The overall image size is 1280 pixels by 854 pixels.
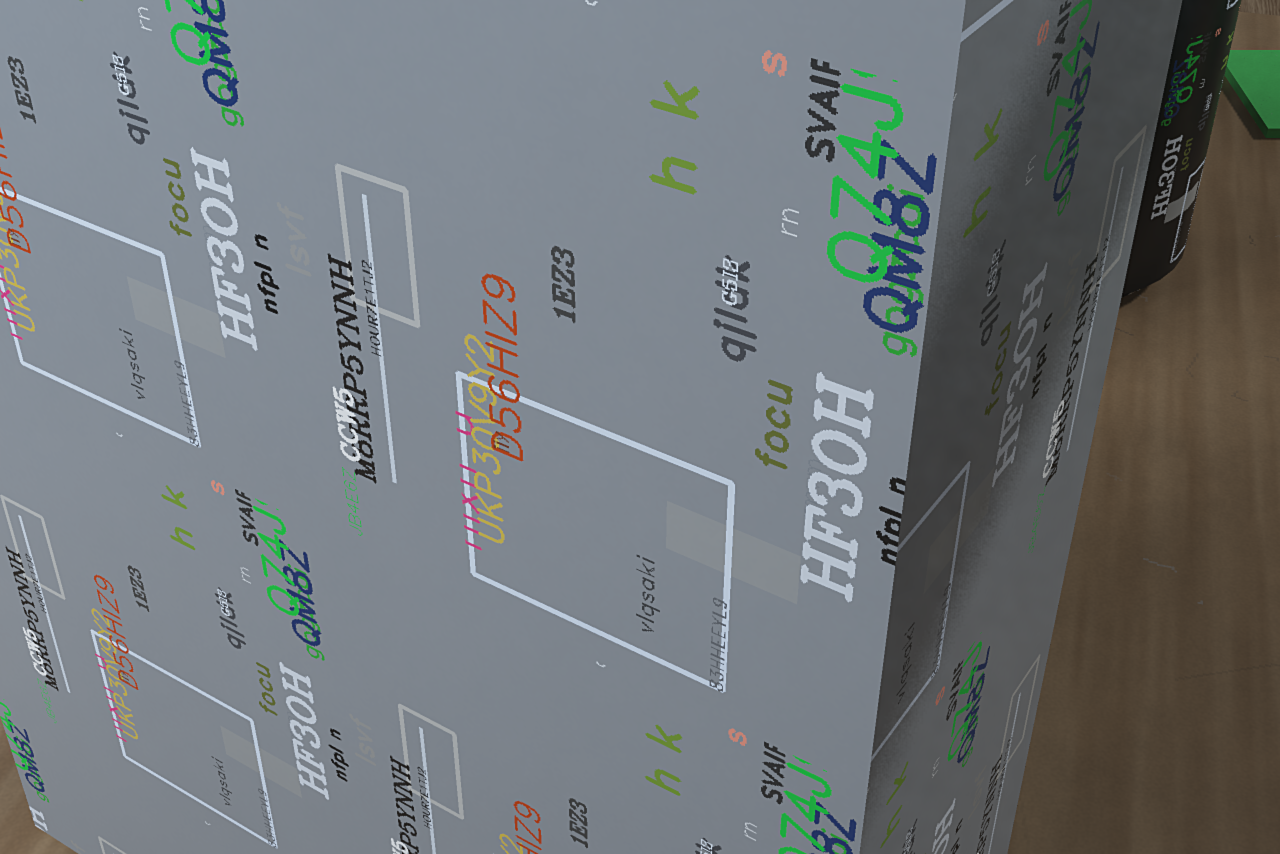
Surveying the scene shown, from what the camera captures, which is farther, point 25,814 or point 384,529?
point 25,814

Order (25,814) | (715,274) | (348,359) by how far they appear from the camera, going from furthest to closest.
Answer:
(25,814), (348,359), (715,274)

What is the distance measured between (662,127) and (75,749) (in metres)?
0.191

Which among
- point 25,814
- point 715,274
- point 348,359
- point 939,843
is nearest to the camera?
point 715,274

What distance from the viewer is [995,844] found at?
24.7cm

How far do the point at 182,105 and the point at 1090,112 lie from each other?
0.096 meters

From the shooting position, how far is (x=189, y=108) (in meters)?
0.182

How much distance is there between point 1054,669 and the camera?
13.88 inches

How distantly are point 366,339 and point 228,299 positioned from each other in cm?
2.2

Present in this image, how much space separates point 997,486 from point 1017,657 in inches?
1.79

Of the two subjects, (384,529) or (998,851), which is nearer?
(384,529)

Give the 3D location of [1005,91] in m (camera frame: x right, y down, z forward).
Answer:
(0.030, -0.028, 0.138)

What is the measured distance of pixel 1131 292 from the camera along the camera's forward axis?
1.527 ft

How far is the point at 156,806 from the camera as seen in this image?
0.920 feet

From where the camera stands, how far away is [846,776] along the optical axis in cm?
17.6

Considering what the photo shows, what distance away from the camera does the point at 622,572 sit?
18.0cm

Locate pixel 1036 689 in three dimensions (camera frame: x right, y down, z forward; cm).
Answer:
(5.6, 3.7, 23.4)

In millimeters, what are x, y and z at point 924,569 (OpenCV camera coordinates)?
(28, 14, 165)

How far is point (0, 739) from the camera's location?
33.6 centimetres

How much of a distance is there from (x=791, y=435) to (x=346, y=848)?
0.414ft

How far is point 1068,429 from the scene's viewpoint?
19.7 cm

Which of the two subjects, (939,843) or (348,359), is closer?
(348,359)

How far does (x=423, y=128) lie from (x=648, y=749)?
0.077 metres
